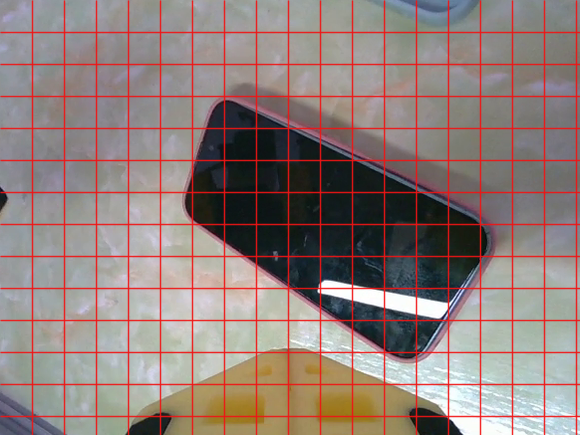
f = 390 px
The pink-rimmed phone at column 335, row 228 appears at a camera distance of 7 in.
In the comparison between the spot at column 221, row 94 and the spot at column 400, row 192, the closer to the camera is the spot at column 400, row 192.
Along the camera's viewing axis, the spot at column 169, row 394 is 10 in out.
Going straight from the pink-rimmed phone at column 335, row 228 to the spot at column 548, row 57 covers 4 in.
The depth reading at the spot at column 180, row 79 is 9 in.
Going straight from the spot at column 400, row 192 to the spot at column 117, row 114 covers 8 in.
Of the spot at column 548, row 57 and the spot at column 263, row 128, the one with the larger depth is the spot at column 263, row 128.
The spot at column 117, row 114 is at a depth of 10 in.
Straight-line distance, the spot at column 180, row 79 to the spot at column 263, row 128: 3 in.
